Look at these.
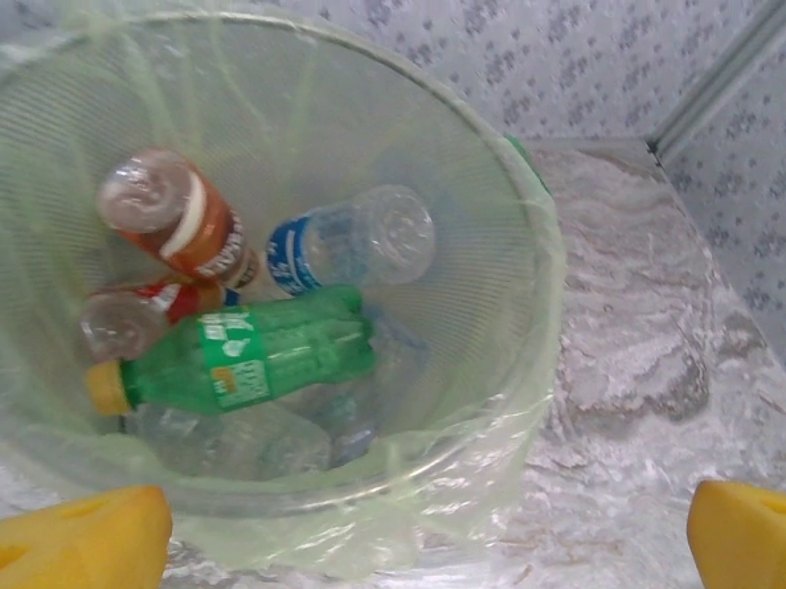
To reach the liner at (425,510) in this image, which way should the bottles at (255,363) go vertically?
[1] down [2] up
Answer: 1
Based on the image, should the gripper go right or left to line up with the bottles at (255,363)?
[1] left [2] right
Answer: 1
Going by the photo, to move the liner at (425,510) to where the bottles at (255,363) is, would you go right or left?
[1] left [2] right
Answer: 1
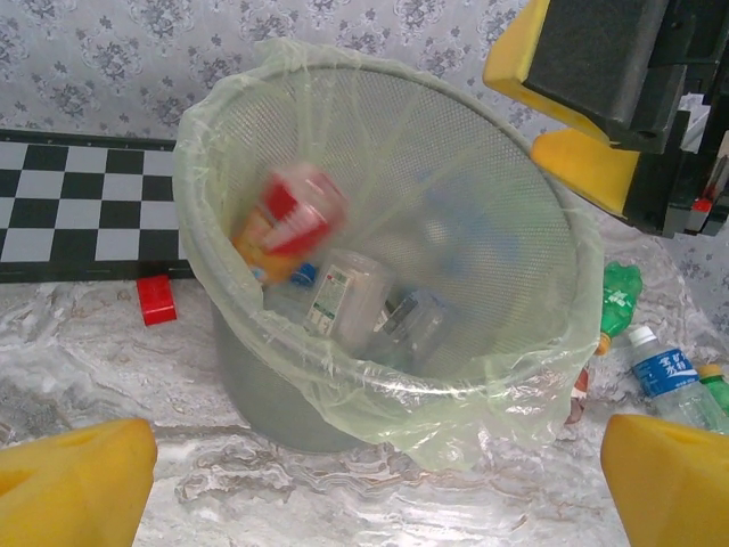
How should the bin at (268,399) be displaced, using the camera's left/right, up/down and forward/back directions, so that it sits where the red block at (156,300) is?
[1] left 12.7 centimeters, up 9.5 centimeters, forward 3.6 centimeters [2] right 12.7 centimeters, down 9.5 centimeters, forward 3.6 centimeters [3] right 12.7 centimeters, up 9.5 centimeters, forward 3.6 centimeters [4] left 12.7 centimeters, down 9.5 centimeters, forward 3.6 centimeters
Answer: 1
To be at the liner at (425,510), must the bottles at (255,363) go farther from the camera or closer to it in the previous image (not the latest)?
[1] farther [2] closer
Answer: 2
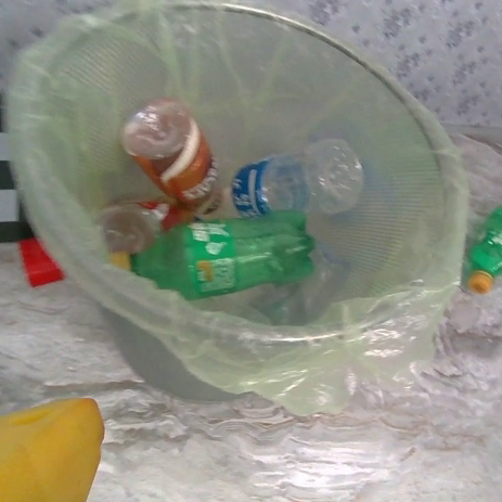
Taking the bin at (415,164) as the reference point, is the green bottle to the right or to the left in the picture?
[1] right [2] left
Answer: 2
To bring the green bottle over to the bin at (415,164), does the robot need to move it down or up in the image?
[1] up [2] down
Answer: 1
